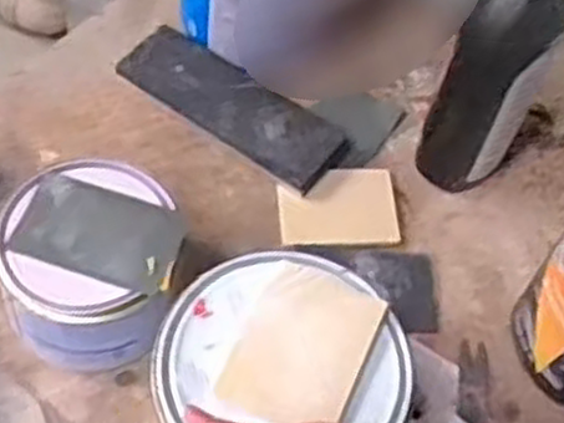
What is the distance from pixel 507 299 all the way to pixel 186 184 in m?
0.296

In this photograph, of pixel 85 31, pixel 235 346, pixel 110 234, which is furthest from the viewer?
pixel 85 31

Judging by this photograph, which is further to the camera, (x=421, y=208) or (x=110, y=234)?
(x=421, y=208)

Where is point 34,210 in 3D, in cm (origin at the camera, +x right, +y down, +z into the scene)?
(-18.1, -0.1, 69.1)

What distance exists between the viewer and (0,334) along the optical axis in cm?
73.3

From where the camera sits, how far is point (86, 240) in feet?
2.235

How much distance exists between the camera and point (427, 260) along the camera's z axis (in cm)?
80.6

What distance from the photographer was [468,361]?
761 mm

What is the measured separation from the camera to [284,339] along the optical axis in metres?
0.582

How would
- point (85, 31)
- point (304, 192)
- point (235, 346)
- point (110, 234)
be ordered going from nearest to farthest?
point (235, 346), point (110, 234), point (304, 192), point (85, 31)

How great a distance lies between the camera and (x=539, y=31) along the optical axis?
0.713m

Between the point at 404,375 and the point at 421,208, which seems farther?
the point at 421,208

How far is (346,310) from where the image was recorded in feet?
1.947

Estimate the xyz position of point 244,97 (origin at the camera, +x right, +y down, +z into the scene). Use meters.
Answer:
(-0.035, -0.108, 0.884)

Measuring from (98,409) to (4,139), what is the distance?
27.3 cm

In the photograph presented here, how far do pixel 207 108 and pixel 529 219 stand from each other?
0.313 meters

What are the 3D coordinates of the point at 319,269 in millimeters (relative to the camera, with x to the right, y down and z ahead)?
(24, 38, 612)

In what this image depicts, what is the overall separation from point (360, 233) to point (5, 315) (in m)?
0.298

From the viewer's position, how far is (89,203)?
69.7cm

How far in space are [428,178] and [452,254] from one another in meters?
0.080

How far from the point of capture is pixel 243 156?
2.754 ft

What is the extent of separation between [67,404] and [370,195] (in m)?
0.304

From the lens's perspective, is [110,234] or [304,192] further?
[304,192]
